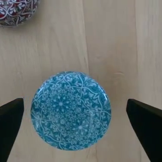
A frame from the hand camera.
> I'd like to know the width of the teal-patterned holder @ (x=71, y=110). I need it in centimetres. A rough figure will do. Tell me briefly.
Best guess: 6 cm.
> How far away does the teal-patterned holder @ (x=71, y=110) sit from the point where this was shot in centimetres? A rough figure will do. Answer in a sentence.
Its depth is about 10 cm.
